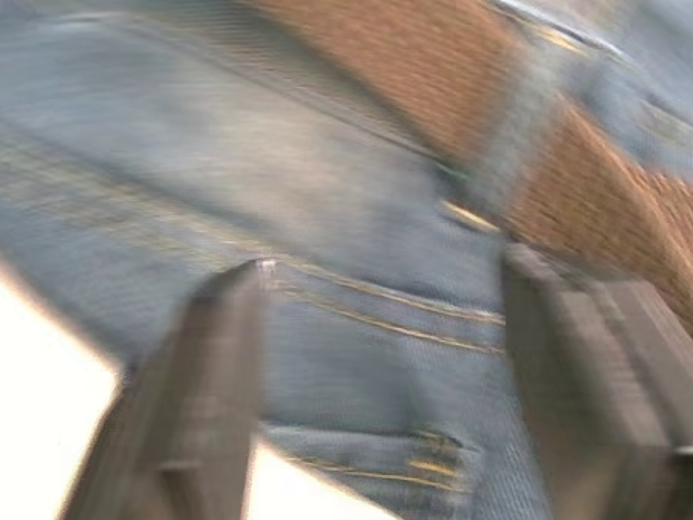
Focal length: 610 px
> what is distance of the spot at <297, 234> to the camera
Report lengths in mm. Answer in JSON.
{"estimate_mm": 144}
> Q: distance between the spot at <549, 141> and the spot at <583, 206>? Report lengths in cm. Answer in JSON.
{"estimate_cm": 1.5}
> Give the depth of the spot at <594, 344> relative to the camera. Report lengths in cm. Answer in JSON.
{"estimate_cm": 6.5}
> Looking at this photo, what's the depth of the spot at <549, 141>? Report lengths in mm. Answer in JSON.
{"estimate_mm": 121}
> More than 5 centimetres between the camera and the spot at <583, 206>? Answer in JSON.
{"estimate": true}
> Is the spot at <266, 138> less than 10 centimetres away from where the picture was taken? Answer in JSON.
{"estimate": false}
